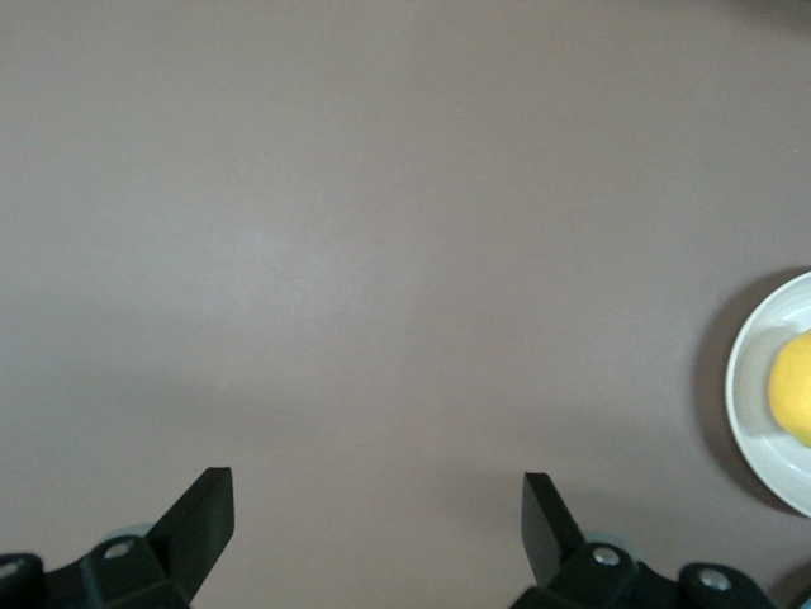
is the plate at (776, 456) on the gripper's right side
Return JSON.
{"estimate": true}

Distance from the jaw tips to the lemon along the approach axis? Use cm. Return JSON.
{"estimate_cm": 18.4}

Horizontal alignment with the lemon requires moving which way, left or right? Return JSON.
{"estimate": "right"}

